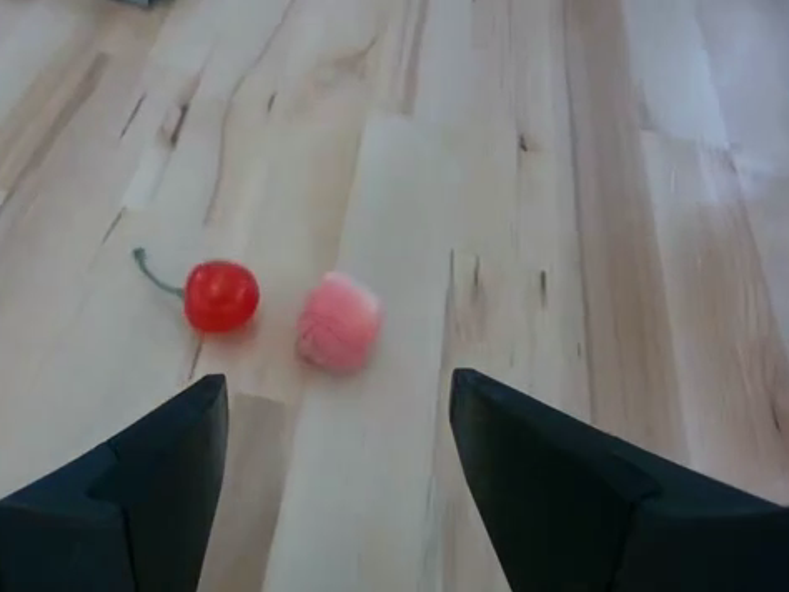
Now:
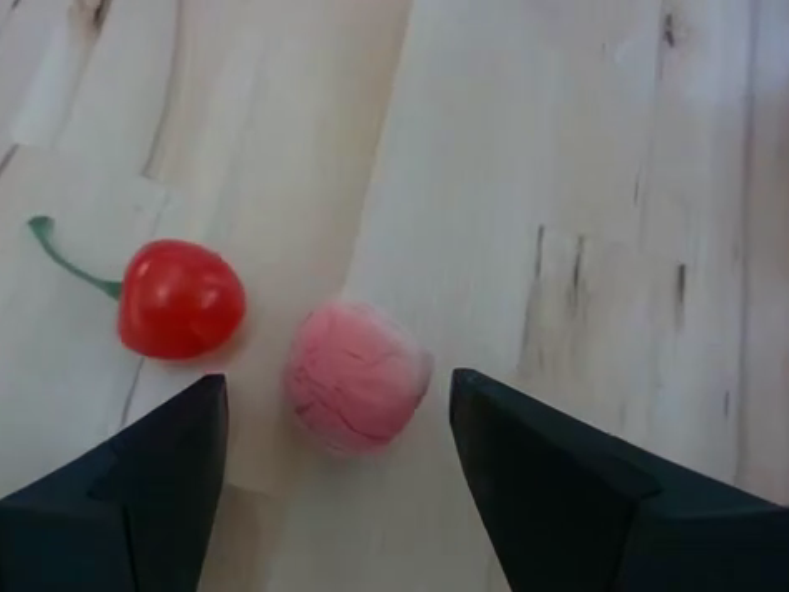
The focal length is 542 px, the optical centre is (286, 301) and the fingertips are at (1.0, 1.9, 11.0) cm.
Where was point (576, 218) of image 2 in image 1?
[474, 245]
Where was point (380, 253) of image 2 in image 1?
[351, 265]
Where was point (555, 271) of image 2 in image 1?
[462, 276]
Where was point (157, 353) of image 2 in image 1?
[209, 329]
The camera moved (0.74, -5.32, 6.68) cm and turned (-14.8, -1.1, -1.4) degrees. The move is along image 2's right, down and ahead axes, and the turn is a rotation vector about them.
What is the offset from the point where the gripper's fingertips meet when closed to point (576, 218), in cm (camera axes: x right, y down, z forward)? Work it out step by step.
Same point in image 1: (474, 245)
Lens distortion: small
With the camera's turn undone = (474, 245) rotated by (14.8, 1.1, 1.4) degrees = (501, 100)
Parallax in y = 100 - 218 = -118 px
Pixels from centre = 100 - 301 = -201 px
Depth = (focal length × move down - pixels from centre × move ahead) / parallax = (542 × (-5.32) - (-201) × 6.68) / (-118) = (-2883.44 - (-1342.68)) / (-118) = -1540.76 / (-118) = 13.1 cm
Right of the camera = (x - centre x) × depth / focal length = (576 - 286) × 13.1 / 542 = 7.0 cm
Down from the camera = (y - centre y) × depth / focal length = (218 - 301) × 13.1 / 542 = -2.0 cm
Offset = (right, down, depth) - fingertips = (7.0, -2.0, 13.1) - (1.0, 1.9, 11.0) = (6.0, -3.9, 2.1) cm
Would closing now pinch that exact spot? no
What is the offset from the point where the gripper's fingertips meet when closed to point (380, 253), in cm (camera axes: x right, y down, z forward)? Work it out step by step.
Same point in image 1: (351, 265)
Lens distortion: small
With the camera's turn undone = (351, 265) rotated by (14.8, 1.1, 1.4) degrees = (368, 120)
Parallax in y = 120 - 253 = -133 px
Pixels from centre = 120 - 301 = -181 px
Depth = (focal length × move down - pixels from centre × move ahead) / parallax = (542 × (-5.32) - (-181) × 6.68) / (-133) = (-2883.44 - (-1209.08)) / (-133) = -1674.36 / (-133) = 12.6 cm
Right of the camera = (x - centre x) × depth / focal length = (380 - 286) × 12.6 / 542 = 2.2 cm
Down from the camera = (y - centre y) × depth / focal length = (253 - 301) × 12.6 / 542 = -1.1 cm
Offset = (right, down, depth) - fingertips = (2.2, -1.1, 12.6) - (1.0, 1.9, 11.0) = (1.2, -3.0, 1.6) cm
Would closing now pinch that exact spot? no
